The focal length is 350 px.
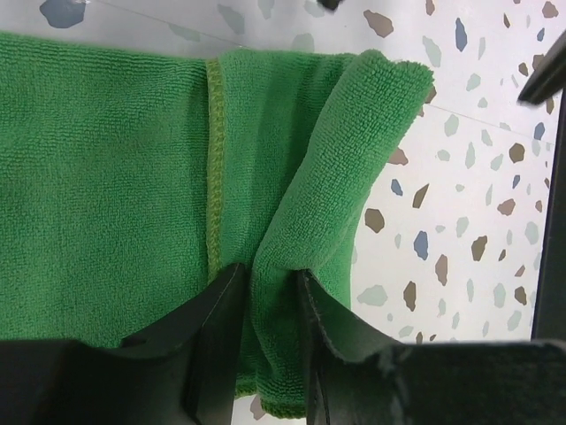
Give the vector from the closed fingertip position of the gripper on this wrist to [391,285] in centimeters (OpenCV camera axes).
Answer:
(6.9, 1.7, 5.7)

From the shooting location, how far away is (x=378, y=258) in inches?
7.86

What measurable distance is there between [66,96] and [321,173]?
9.3cm

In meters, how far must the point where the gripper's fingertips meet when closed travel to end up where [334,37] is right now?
0.12

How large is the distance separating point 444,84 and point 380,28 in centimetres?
5.7

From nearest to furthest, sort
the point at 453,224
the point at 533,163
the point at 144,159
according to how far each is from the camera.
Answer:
1. the point at 144,159
2. the point at 453,224
3. the point at 533,163

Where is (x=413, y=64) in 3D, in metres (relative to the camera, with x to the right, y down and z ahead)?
(0.038, -0.047, 0.105)

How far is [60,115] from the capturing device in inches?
4.65

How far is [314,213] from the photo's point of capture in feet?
0.41

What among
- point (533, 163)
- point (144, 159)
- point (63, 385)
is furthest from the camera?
point (533, 163)

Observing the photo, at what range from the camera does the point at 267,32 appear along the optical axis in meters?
0.16

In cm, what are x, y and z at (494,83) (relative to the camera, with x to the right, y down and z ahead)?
(14.2, -9.0, 23.5)

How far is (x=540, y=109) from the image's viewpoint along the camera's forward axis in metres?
0.26

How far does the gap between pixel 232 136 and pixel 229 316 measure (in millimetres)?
70

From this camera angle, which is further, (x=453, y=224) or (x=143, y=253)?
(x=453, y=224)

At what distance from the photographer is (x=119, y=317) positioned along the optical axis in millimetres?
131

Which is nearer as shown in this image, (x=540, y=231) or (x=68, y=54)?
(x=68, y=54)

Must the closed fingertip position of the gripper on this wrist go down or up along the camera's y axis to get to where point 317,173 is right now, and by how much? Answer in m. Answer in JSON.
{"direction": "up", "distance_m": 0.039}

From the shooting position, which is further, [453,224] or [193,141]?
[453,224]

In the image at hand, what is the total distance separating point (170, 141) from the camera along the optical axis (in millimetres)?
136

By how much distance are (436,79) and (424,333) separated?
0.525 ft

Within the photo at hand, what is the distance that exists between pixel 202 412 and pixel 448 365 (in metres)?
0.06

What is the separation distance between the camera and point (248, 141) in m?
0.14

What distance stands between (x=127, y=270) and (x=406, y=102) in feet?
0.38

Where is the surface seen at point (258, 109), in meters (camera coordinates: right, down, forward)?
(-0.012, -0.043, 0.140)

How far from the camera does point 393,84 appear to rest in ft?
0.35

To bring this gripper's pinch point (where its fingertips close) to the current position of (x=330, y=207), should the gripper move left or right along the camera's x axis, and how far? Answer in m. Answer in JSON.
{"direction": "right", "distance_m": 0.023}
